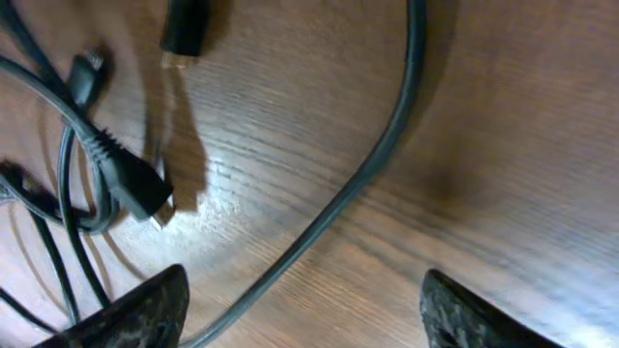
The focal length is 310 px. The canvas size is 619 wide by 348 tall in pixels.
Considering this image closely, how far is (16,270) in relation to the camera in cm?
27.9

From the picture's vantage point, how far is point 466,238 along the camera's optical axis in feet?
0.346

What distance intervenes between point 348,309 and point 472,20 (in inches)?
4.56

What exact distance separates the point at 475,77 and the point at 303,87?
57mm

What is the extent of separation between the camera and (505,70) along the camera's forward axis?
0.292ft

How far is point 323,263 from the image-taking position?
0.134 m

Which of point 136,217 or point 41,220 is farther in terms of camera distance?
point 41,220

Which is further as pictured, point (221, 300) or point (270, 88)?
point (221, 300)

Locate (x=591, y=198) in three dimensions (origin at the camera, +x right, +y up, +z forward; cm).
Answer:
(8.1, -0.7, 8.8)

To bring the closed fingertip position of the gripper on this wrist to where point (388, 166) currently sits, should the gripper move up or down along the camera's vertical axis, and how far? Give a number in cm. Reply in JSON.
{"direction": "up", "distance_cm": 3.7}

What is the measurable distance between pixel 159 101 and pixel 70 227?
4.75 inches

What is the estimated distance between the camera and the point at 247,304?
160mm

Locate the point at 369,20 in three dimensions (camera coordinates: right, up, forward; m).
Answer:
(0.020, 0.049, 0.101)

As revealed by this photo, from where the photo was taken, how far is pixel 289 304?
0.487 ft

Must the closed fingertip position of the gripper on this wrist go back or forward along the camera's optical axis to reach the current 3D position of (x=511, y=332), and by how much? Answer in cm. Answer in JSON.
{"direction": "back", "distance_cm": 3.6}

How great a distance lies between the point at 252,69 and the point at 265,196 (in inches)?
2.09

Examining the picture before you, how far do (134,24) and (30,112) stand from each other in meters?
0.118

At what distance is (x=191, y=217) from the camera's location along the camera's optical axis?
16.1 centimetres

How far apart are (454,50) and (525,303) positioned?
0.085 metres

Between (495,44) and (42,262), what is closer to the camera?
(495,44)

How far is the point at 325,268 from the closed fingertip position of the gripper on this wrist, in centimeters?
4.0

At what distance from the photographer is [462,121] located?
97 mm

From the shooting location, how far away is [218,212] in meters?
0.152

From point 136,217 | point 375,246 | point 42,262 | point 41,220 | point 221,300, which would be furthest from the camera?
point 42,262

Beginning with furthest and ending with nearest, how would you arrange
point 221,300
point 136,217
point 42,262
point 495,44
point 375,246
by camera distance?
point 42,262 → point 221,300 → point 136,217 → point 375,246 → point 495,44

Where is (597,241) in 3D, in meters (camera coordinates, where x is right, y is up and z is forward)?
(0.084, -0.020, 0.090)

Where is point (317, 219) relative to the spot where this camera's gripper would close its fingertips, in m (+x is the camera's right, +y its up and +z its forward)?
(0.005, 0.016, 0.033)
